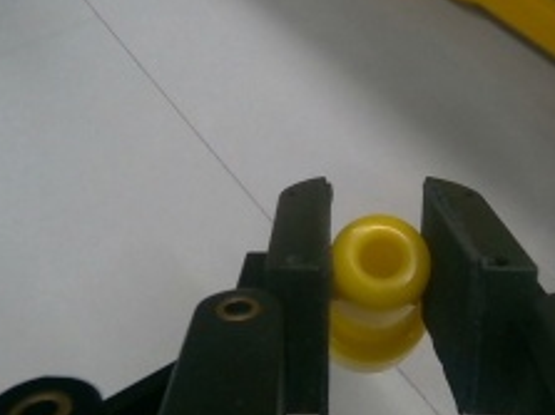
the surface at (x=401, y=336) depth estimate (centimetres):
9.4
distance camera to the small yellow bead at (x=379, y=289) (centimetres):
8.5
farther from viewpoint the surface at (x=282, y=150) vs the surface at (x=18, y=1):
surface at (x=18, y=1)
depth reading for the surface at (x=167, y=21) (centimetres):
24.1
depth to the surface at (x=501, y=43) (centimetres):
22.9
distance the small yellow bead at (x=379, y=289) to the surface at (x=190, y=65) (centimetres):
16.6
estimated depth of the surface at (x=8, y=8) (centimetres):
24.6
